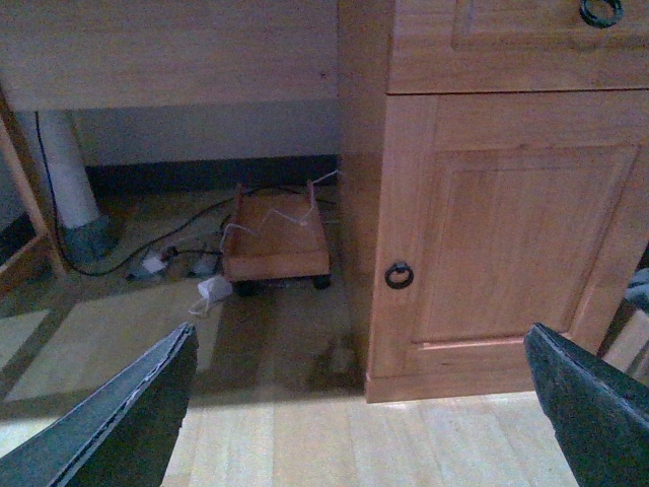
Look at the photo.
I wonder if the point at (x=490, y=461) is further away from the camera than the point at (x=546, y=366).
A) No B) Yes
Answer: B
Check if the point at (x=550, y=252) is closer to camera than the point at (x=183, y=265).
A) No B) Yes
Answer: B
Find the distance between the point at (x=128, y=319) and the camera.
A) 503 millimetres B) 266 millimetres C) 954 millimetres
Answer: C
